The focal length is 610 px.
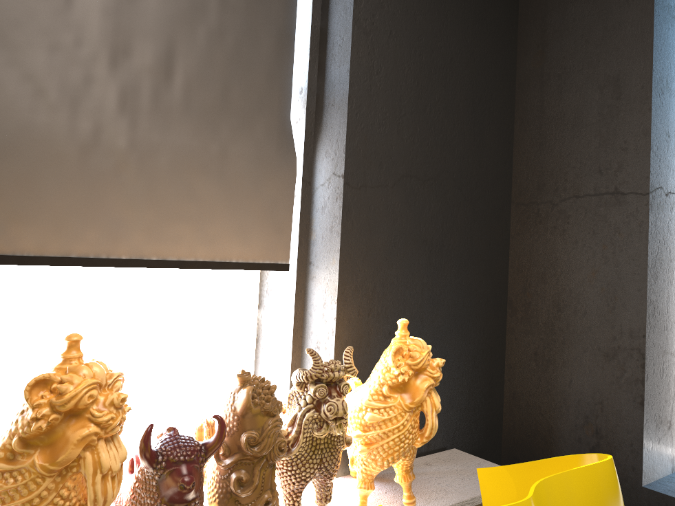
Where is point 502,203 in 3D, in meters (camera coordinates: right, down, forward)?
(0.83, -0.25, 3.04)

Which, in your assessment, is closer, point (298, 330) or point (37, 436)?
point (37, 436)

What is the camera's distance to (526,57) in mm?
3039

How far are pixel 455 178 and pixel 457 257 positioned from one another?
0.37 metres

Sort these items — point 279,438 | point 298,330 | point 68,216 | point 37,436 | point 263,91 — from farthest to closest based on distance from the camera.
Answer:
point 298,330
point 263,91
point 68,216
point 279,438
point 37,436

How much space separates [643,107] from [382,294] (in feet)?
4.53

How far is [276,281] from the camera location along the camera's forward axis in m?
2.64

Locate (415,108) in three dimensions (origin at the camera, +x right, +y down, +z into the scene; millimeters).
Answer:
(344, -634, 2630)

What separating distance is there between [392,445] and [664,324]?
1.45 m

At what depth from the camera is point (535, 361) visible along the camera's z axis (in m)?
2.96

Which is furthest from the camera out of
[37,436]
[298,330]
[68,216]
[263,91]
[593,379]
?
[593,379]

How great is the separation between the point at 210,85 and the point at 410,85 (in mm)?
874

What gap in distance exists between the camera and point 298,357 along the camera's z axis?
2.56m

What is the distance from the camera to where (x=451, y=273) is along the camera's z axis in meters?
2.82

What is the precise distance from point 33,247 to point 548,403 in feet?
7.55

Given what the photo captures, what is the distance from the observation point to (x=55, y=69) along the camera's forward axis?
1.90m

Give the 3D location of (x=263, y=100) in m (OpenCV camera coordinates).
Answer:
(-0.29, -0.61, 2.40)

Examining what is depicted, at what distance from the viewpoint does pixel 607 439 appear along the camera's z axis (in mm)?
2687

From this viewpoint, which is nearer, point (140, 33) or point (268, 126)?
point (140, 33)

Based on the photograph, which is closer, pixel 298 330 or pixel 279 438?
pixel 279 438

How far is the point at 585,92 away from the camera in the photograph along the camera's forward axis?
2.79 meters

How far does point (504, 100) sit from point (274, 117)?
127 centimetres

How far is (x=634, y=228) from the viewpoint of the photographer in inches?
103
